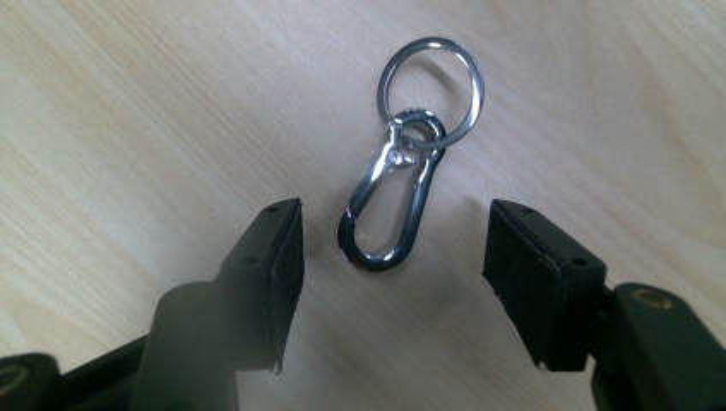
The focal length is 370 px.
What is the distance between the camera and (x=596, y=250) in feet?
0.378

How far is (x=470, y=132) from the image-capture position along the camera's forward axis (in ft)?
0.369

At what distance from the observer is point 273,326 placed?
0.068 meters

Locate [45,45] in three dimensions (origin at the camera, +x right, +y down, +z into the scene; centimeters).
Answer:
(-9.5, -4.8, 11.1)

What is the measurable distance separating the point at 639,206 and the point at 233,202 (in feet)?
0.410

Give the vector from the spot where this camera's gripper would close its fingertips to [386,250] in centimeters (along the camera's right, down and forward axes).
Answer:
(-0.2, 0.8, 0.3)

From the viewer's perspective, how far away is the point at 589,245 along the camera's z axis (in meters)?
0.115

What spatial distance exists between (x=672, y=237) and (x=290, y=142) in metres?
0.121

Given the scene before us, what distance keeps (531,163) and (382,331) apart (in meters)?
0.069

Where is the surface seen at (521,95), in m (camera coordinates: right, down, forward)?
(0.048, -0.033, 0.111)

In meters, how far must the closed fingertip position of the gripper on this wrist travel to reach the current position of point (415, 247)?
0.010

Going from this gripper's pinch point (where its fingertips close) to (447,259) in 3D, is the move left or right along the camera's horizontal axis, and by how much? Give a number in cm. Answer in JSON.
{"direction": "right", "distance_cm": 1.8}

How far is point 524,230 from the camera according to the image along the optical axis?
3.08 inches

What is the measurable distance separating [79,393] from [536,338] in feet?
0.263

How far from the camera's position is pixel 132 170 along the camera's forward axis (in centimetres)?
11.3

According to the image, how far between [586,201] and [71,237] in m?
0.160

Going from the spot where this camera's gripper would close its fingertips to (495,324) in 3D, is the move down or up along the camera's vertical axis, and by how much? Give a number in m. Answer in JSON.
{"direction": "down", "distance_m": 0.031}

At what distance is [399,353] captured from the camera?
11.8 centimetres

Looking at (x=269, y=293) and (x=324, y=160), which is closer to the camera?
(x=269, y=293)

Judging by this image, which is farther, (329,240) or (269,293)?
(329,240)

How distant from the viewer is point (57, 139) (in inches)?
4.44

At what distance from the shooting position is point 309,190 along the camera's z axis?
4.48 inches

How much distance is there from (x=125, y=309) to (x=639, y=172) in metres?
0.165

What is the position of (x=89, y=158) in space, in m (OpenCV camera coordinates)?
(-0.083, -0.014, 0.113)

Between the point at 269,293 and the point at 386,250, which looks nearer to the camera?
the point at 269,293
